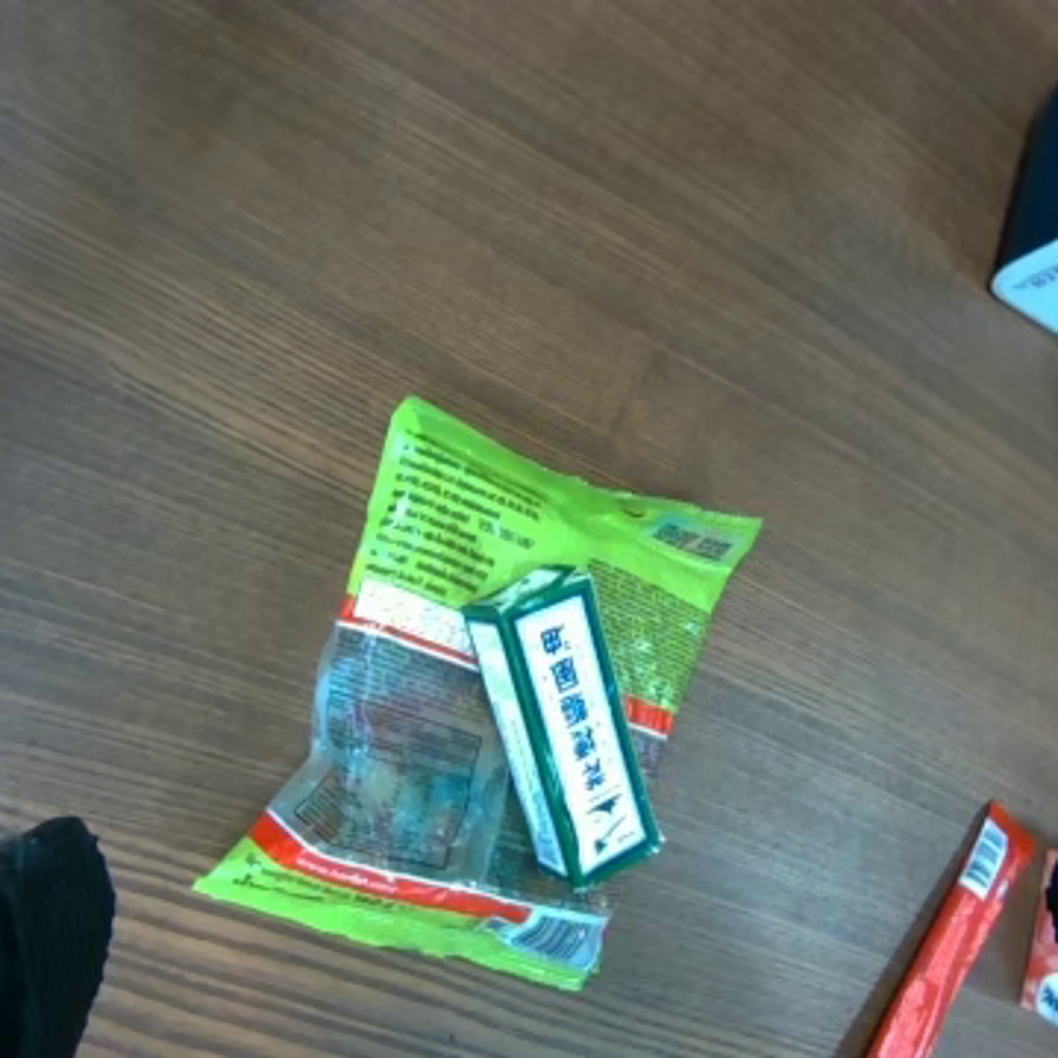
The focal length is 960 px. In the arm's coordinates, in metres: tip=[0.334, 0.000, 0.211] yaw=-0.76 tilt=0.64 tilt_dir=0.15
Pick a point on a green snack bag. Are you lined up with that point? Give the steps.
Green snack bag: at (386, 853)
Spot straight below the gripper: (283, 657)
Gap right in the picture ≈ 0.025 m
Gap up in the picture ≈ -0.054 m
Picture right, in the arm's axes = (cos(yaw), sin(yaw)) = (cos(-0.76), sin(-0.76)) = (0.725, -0.689)
Picture up, in the arm's axes = (-sin(yaw), cos(yaw)) = (0.689, 0.725)
Move = gap right × picture right + gap up × picture up = 0.025 × (0.725, -0.689) + (-0.054) × (0.689, 0.725) = (-0.019, -0.056) m
New position = tip + move = (0.334, 0.000) + (-0.019, -0.056) = (0.315, -0.056) m
Length of the move = √((-0.019)² + (-0.056)²) = 0.059 m
Lined up (within 0.02 m)? 0.059 ≥ 0.02, so no
